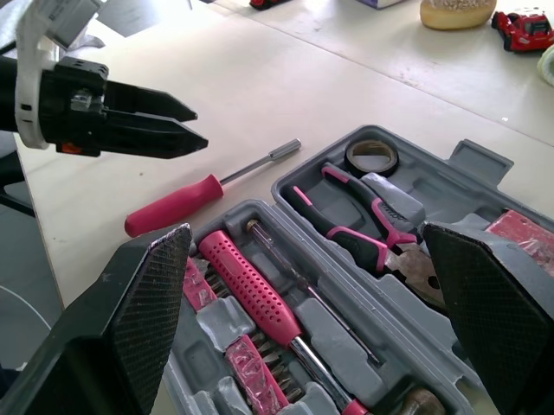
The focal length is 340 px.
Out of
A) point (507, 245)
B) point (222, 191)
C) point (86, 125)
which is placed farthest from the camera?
point (222, 191)

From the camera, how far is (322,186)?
0.279 m

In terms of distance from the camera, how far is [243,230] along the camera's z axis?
0.864 ft

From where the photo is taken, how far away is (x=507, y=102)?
1.048 ft

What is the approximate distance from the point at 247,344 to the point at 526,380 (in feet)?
0.530

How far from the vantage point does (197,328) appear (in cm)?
22.1

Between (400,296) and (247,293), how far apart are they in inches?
3.72

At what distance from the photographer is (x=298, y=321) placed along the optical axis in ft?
0.693

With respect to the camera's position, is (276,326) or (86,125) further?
(86,125)

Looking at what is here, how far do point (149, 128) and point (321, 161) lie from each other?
137 millimetres

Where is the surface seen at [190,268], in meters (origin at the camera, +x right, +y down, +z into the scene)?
(-0.060, 0.041, 0.244)

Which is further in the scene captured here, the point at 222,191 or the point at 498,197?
the point at 222,191

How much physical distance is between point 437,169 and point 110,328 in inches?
10.31

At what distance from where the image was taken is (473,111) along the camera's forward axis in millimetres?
318

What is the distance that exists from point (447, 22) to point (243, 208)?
1.206 feet

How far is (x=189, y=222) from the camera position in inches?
11.50

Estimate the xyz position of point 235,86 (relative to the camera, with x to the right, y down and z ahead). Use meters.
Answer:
(-0.050, -0.152, 0.419)

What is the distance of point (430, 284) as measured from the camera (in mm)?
207

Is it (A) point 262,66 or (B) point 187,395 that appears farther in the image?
(A) point 262,66

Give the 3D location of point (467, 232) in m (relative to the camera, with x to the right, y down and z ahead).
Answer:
(0.046, 0.005, 0.082)

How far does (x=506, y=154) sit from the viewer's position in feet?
0.908

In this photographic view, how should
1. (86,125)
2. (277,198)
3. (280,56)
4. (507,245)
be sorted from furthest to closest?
1. (280,56)
2. (277,198)
3. (86,125)
4. (507,245)

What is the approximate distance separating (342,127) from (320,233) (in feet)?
0.446
